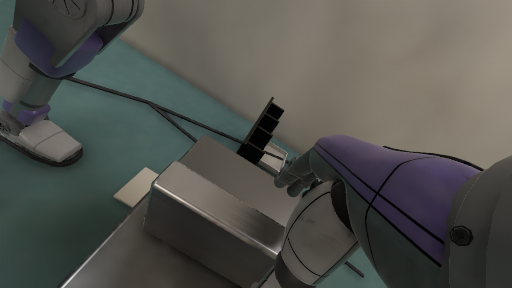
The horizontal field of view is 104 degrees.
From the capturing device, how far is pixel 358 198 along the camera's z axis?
6.9 centimetres

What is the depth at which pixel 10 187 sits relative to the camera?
42.0 centimetres

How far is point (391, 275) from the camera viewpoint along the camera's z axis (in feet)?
0.186

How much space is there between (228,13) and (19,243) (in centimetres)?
80.1

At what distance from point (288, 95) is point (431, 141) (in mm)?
550

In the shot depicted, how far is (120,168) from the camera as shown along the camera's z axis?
1.784 feet

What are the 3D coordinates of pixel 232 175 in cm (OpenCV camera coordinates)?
(-3.2, 4.3, 27.8)

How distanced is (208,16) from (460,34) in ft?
2.546

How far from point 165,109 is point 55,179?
14.44 inches

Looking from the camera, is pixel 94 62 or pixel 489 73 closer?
pixel 489 73

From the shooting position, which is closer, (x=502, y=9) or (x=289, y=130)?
(x=502, y=9)

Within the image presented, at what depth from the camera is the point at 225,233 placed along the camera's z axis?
142 mm

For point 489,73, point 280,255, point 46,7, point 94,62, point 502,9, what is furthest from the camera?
point 94,62

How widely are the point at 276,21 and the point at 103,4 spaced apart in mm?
576

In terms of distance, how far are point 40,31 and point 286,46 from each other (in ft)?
2.060

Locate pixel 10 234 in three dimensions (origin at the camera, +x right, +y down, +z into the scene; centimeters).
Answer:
(-45.8, 16.9, 37.7)

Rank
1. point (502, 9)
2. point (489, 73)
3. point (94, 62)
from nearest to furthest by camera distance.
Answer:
point (502, 9)
point (489, 73)
point (94, 62)

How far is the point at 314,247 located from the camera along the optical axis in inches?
3.29

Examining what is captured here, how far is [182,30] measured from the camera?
31.34 inches

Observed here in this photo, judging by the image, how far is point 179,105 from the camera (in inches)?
31.59

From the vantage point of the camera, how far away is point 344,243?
0.079m

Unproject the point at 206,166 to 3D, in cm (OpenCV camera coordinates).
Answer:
(-6.6, 3.0, 26.8)

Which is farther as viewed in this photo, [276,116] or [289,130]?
[289,130]
